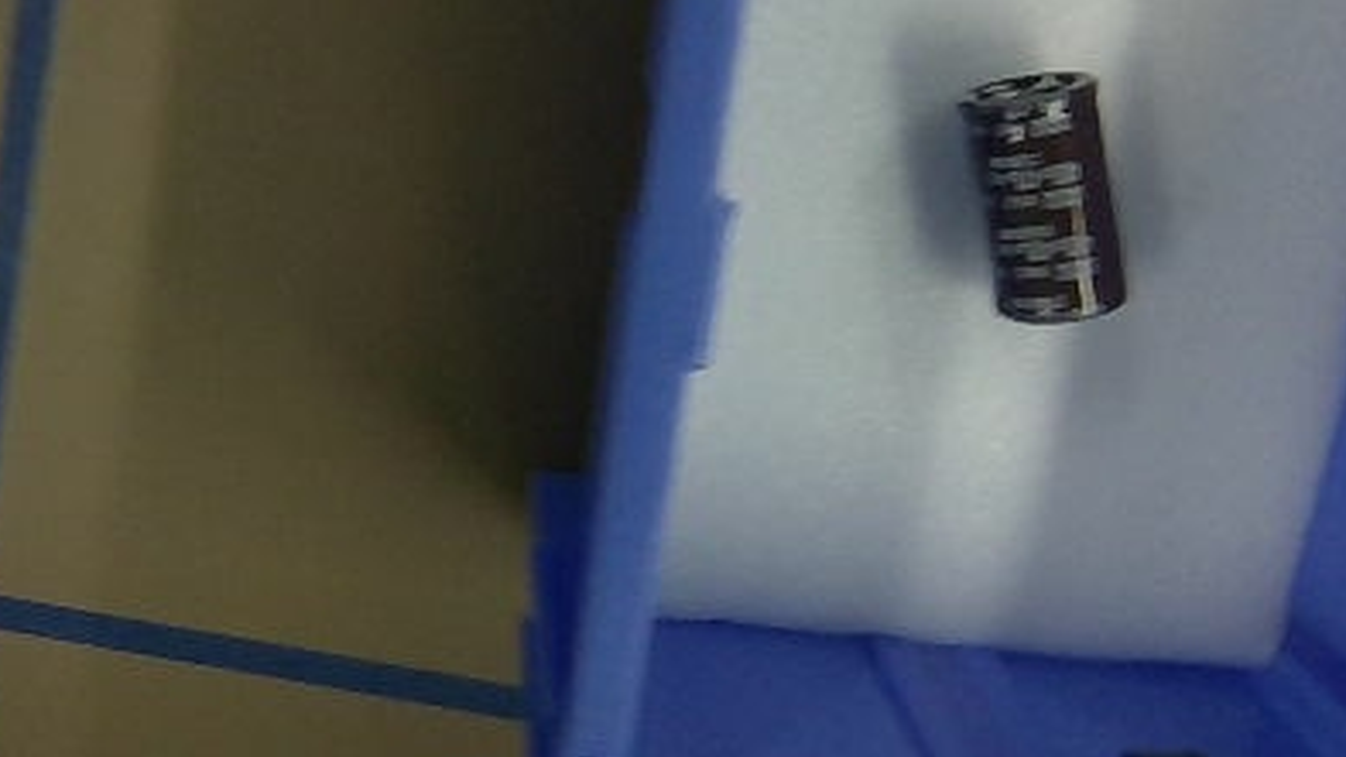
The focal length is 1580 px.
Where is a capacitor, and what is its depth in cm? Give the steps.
Position in the image: (1032, 125)
Opposite edges: (1026, 75), (1060, 319)
Apparent size = sqrt((1060 - 1026)^2 + (319 - 75)^2) = 246 px
Physical size: about 5.9 cm
Depth = focal length * physical size / apparent size = 1580 * 5.9 / 246 = 37.9 cm
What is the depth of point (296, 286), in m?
0.390
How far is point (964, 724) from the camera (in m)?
0.379
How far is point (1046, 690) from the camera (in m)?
0.400
